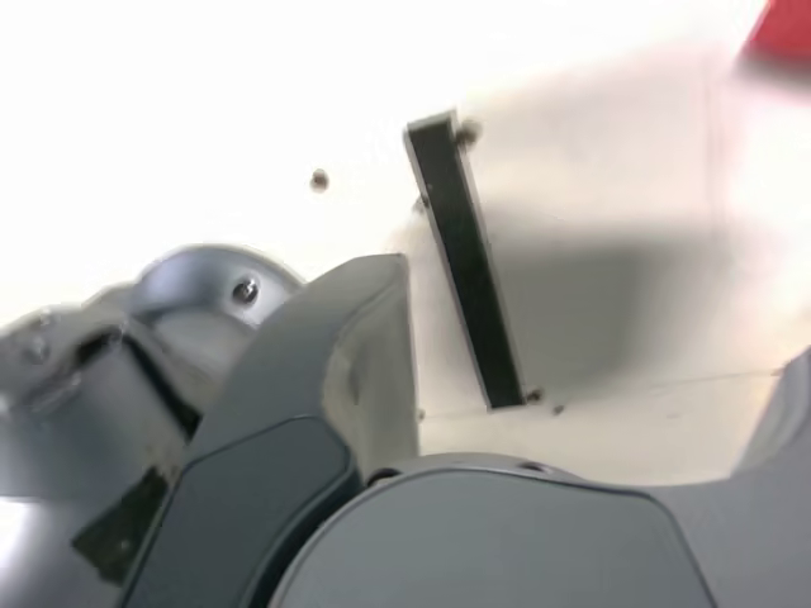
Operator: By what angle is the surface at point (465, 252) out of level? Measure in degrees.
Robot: 0
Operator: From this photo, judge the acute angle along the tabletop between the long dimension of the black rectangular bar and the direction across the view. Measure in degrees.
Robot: 72
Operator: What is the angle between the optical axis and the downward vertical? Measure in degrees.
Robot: 31
